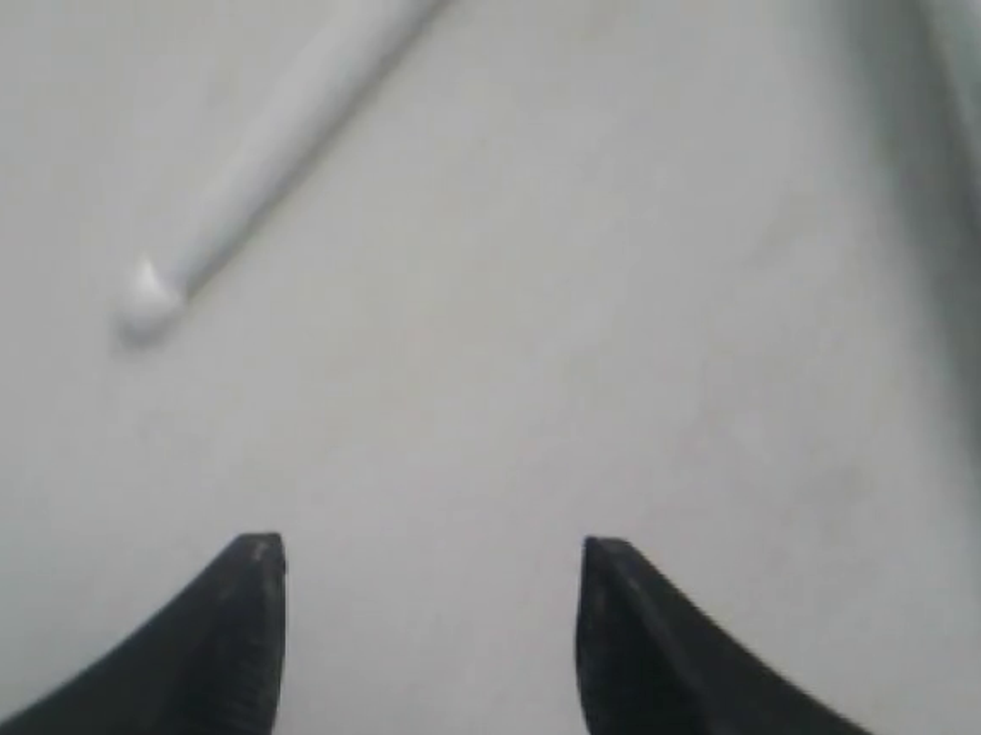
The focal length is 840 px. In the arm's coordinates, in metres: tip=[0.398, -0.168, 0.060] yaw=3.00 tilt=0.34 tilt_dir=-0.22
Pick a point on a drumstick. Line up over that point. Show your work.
Drumstick: pixel (253, 163)
Spot straight below the gripper: (556, 404)
Offset right in the picture: about -0.077 m
Offset up in the picture: about 0.051 m
Picture right, in the arm's axes = (cos(yaw), sin(yaw)) = (cos(3.00), sin(3.00)) = (-0.990, 0.141)
Picture up, in the arm's axes = (-sin(yaw), cos(yaw)) = (-0.141, -0.990)
Move = offset right * picture right + offset up * picture up = -0.077 * (-0.990, 0.141) + 0.051 * (-0.141, -0.990) = (0.069, -0.061) m
New position = tip + move = (0.398, -0.168) + (0.069, -0.061) = (0.467, -0.229) m
Distance to move = sqrt(0.069^2 + (-0.061)^2) = 0.092 m
Lined up before moving (within 0.02 m)? 0.092 >= 0.02, so no
